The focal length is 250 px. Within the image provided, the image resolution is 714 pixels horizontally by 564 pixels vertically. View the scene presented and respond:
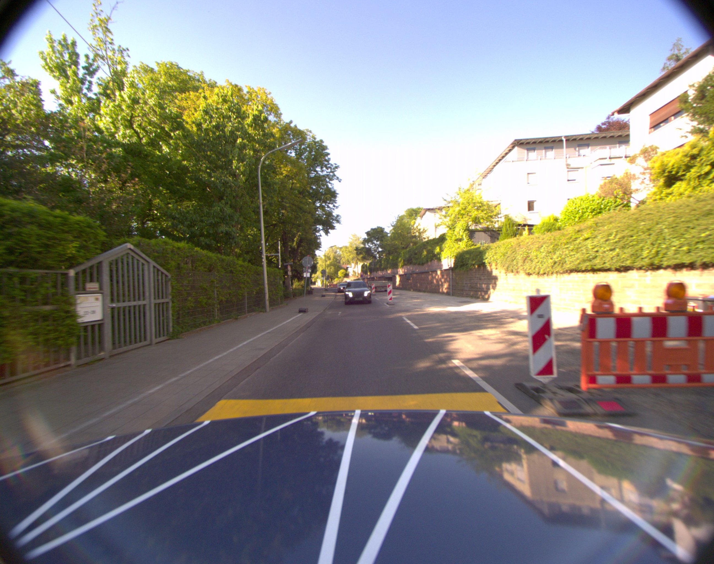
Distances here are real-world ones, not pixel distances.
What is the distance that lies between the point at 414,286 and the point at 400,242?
34.7 feet

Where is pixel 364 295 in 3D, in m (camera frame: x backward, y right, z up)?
(-17.38, 0.40, -0.75)

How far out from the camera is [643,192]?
12509mm

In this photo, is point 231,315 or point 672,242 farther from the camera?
point 231,315

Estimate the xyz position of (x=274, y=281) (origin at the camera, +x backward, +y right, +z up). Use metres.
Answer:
(-15.70, -5.27, 0.18)

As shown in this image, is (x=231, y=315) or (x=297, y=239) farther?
(x=297, y=239)

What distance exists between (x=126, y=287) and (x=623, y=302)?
13.2 metres

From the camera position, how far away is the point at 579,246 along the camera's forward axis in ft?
29.1

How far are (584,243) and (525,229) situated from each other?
14.7m

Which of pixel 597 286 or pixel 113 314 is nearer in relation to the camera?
pixel 113 314

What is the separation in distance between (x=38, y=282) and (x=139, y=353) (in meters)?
2.51

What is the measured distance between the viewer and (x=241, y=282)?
433 inches

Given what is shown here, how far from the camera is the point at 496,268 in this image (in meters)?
14.5

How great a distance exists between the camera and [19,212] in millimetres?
3679

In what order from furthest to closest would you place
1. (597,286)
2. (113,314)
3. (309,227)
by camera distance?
1. (309,227)
2. (597,286)
3. (113,314)

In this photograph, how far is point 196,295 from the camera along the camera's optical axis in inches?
316

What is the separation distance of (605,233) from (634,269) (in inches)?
69.2

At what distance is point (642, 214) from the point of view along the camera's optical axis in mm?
7519

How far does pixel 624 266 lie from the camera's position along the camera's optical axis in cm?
723

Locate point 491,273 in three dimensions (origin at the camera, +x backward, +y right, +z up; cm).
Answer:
(-1502, 799, 71)

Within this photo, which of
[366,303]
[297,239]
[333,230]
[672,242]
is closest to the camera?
[672,242]

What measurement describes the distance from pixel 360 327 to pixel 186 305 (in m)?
5.58

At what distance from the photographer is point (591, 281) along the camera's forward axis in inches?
341
